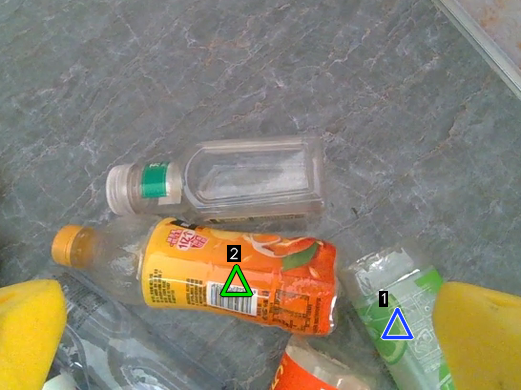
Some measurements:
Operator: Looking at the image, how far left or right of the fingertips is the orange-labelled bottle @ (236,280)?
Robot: left 8 millimeters
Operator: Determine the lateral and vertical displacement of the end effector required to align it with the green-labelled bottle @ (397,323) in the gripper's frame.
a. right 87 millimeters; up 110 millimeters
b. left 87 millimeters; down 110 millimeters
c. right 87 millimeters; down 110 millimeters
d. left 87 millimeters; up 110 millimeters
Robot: c
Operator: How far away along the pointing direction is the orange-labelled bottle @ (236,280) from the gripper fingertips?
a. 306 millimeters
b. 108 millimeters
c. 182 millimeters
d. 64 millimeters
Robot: b
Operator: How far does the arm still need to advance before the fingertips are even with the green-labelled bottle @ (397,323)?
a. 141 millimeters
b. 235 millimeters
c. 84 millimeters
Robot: c
